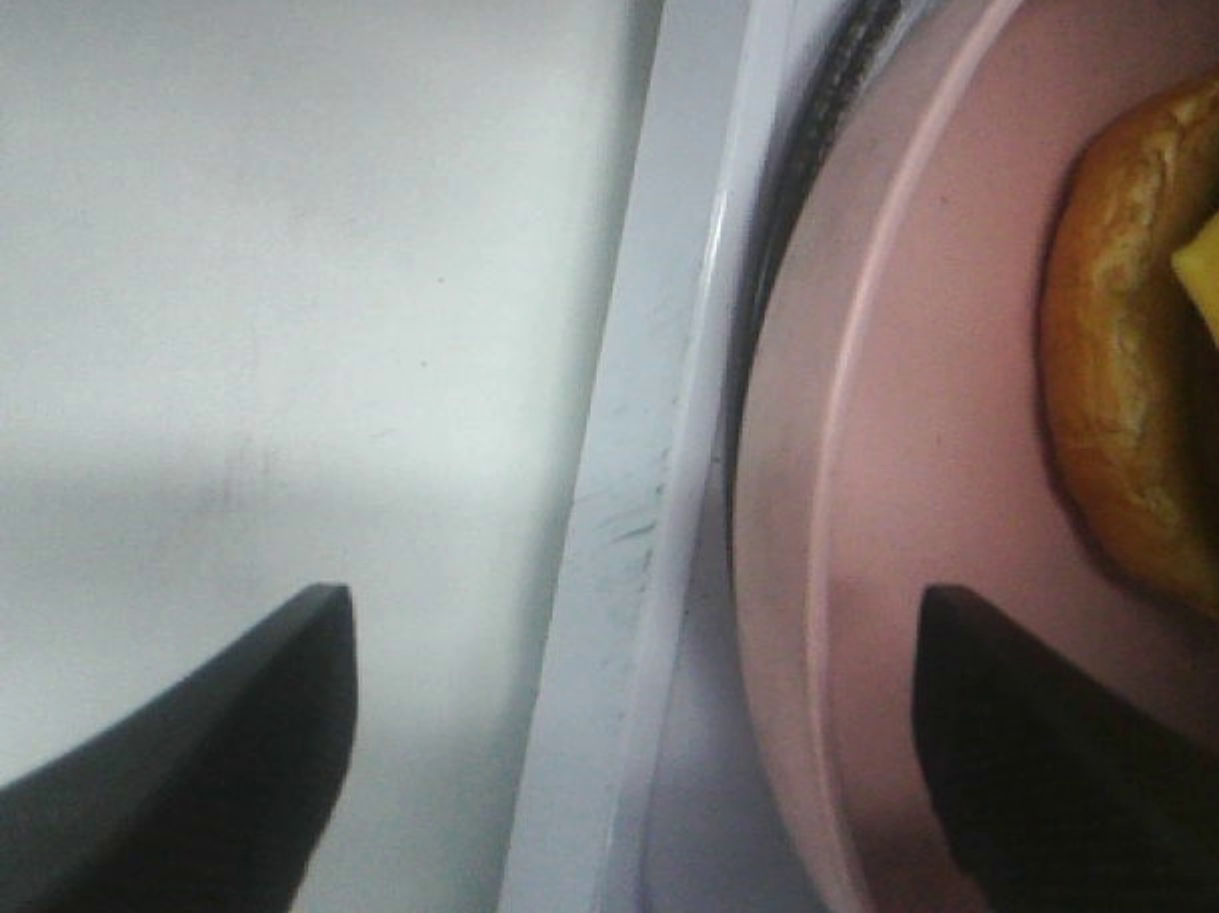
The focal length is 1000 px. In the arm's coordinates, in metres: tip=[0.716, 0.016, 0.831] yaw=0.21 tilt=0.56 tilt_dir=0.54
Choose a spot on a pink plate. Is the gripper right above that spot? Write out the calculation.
Pink plate: pixel (911, 473)
Going straight down, the gripper lands at: (421, 493)
Gap right in the image ≈ 0.068 m
Gap up in the image ≈ 0.008 m
Image right, in the arm's axes = (cos(yaw), sin(yaw)) = (cos(0.21), sin(0.21)) = (0.978, 0.208)
Image up, in the arm's axes = (-sin(yaw), cos(yaw)) = (-0.208, 0.978)
Move = gap right × image right + gap up × image up = 0.068 × (0.978, 0.208) + 0.008 × (-0.208, 0.978) = (0.065, 0.022) m
Target = tip + move = (0.716, 0.016) + (0.065, 0.022) = (0.781, 0.038) m
Length of the move = √(0.065² + 0.022²) = 0.069 m
Lined up (within 0.02 m)? 0.069 ≥ 0.02, so no
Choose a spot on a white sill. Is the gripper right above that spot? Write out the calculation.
White sill: pixel (641, 455)
Going straight down, the gripper lands at: (421, 493)
Gap right in the image ≈ 0.024 m
Gap up in the image ≈ 0.013 m
Image right, in the arm's axes = (cos(yaw), sin(yaw)) = (cos(0.21), sin(0.21)) = (0.978, 0.208)
Image up, in the arm's axes = (-sin(yaw), cos(yaw)) = (-0.208, 0.978)
Move = gap right × image right + gap up × image up = 0.024 × (0.978, 0.208) + 0.013 × (-0.208, 0.978) = (0.021, 0.018) m
Target = tip + move = (0.716, 0.016) + (0.021, 0.018) = (0.737, 0.034) m
Length of the move = √(0.021² + 0.018²) = 0.028 m
Lined up (within 0.02 m)? 0.028 ≥ 0.02, so no
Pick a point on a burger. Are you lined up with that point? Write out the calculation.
Burger: pixel (1159, 363)
Going straight down, the gripper lands at: (421, 493)
Gap right in the image ≈ 0.099 m
Gap up in the image ≈ 0.028 m
Image right, in the arm's axes = (cos(yaw), sin(yaw)) = (cos(0.21), sin(0.21)) = (0.978, 0.208)
Image up, in the arm's axes = (-sin(yaw), cos(yaw)) = (-0.208, 0.978)
Move = gap right × image right + gap up × image up = 0.099 × (0.978, 0.208) + 0.028 × (-0.208, 0.978) = (0.091, 0.048) m
Target = tip + move = (0.716, 0.016) + (0.091, 0.048) = (0.807, 0.064) m
Length of the move = √(0.091² + 0.048²) = 0.103 m
Lined up (within 0.02 m)? 0.103 ≥ 0.02, so no
